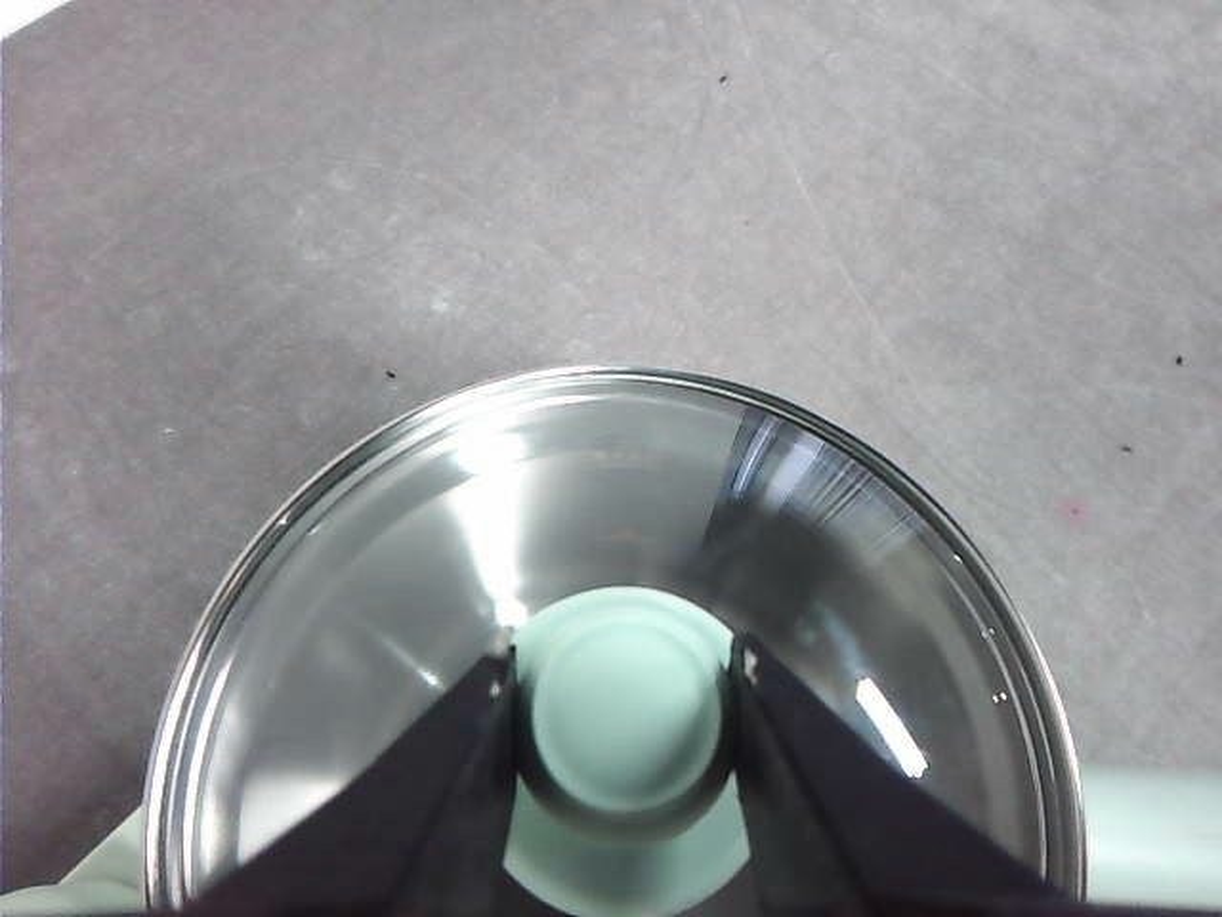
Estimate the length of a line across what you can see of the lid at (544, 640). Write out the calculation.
Physical size ~ 15.3 cm
Edge pixels: (191, 640), (1030, 640)
Apparent size = 1030 - 191 = 839 px
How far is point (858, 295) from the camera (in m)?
0.375
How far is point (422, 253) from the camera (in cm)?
38.0
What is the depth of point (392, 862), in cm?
7.3
